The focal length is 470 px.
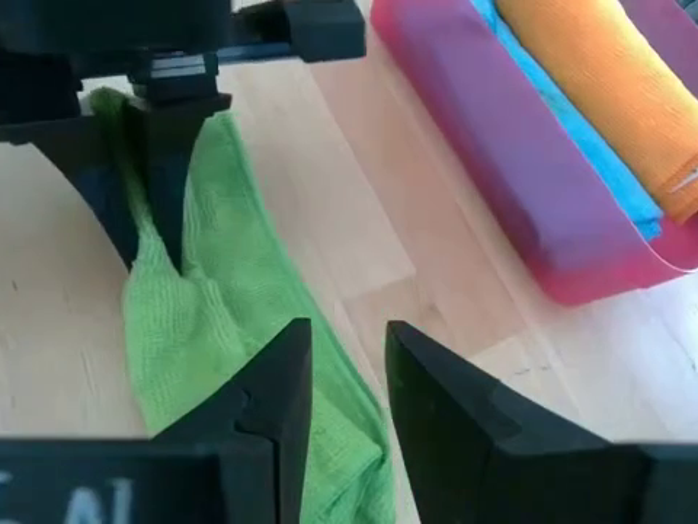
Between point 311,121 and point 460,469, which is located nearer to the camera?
point 460,469

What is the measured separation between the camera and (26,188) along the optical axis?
0.623 ft

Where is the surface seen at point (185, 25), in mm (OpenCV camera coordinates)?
(-38, -54, 104)

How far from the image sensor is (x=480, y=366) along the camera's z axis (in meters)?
0.078

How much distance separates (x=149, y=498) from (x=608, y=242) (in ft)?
0.824

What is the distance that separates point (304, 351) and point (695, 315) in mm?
312

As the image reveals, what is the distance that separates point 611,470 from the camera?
0.041m

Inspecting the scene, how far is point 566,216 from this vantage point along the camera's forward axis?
25.5cm

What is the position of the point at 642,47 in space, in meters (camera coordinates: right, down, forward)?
(0.173, -0.127, 0.291)

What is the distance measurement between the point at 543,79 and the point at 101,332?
291mm

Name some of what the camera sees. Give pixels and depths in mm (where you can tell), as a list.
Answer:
- orange roll (615,88): 292 mm
- blue roll (576,134)

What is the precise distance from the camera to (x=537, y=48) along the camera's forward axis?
314 millimetres

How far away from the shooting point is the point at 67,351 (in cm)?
17.0

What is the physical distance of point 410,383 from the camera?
8.8 centimetres

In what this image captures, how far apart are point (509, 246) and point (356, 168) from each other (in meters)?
0.098

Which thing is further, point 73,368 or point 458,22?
point 458,22

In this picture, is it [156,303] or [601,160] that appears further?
[601,160]

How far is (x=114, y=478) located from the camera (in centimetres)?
3.4
